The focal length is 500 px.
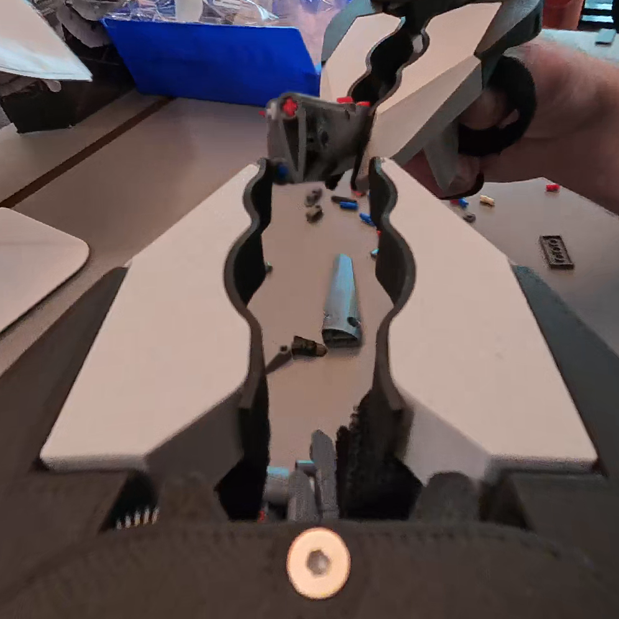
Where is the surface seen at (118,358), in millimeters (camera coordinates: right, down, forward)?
(-29, 6, 79)

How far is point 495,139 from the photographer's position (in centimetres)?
20.0

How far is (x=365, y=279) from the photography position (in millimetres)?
371

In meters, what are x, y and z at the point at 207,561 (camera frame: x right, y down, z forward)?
(-0.010, 0.024, 0.055)

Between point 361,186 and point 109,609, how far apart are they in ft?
0.41

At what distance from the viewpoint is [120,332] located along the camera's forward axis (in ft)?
0.27

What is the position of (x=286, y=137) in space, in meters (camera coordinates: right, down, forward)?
(-0.006, -0.045, 0.123)

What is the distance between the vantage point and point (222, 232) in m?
0.10

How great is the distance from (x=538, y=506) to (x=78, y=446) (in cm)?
5.6

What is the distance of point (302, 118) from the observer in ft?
0.41

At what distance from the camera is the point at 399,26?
0.18 meters

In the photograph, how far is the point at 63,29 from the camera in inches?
21.24

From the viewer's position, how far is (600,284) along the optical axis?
0.34 metres

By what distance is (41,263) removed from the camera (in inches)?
16.66
